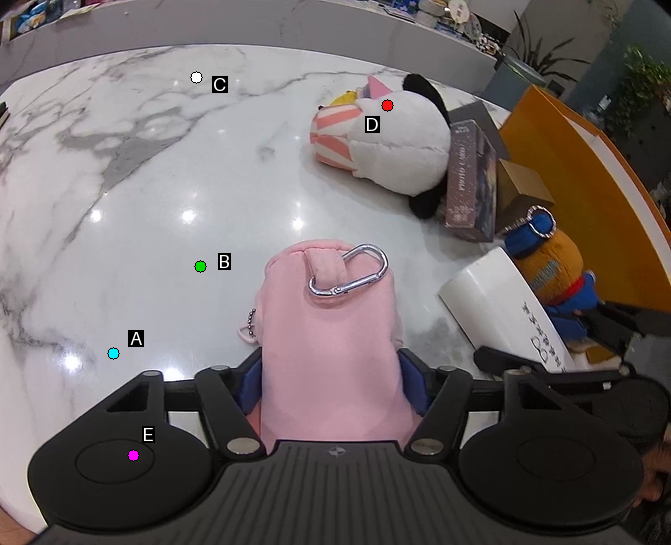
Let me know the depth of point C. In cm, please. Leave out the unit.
23.9

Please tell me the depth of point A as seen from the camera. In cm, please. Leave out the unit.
12.4

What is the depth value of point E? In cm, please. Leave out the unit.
4.8

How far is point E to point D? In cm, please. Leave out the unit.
21.5

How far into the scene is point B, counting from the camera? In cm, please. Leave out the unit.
15.9

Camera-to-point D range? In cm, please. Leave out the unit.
18.0

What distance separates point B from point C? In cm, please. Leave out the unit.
22.2

